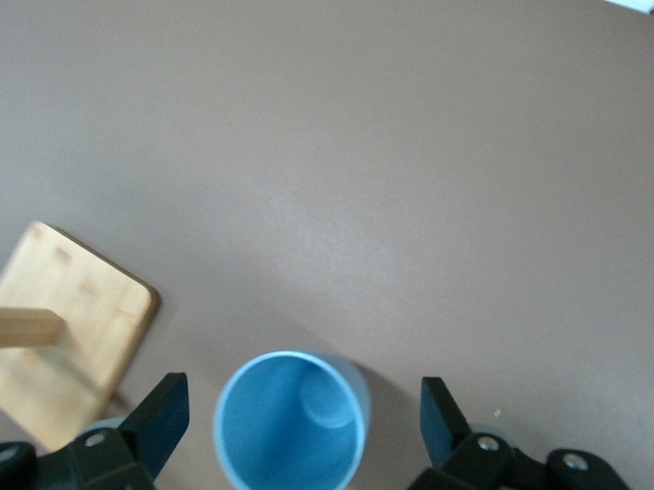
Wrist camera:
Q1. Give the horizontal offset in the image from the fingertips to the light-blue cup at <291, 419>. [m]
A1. Left 0.018 m

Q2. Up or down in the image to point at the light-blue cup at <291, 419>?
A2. Down

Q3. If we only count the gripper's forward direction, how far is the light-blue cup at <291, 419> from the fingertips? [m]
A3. 0.114 m

